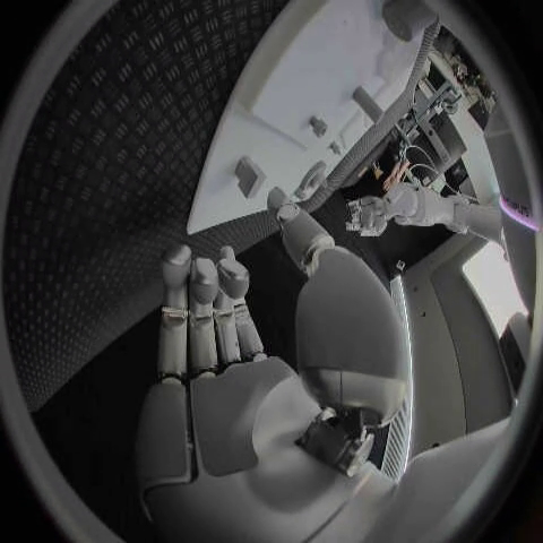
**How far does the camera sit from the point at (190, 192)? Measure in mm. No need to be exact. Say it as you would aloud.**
One hundred fifteen millimetres.

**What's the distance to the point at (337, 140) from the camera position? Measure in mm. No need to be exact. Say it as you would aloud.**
Two hundred fourteen millimetres.

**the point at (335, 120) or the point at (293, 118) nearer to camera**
The point at (293, 118).

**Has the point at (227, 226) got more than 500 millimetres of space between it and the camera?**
No.

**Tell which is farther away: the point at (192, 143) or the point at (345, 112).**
The point at (345, 112).

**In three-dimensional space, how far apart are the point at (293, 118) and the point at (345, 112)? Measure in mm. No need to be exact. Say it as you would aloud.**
One hundred nineteen millimetres.

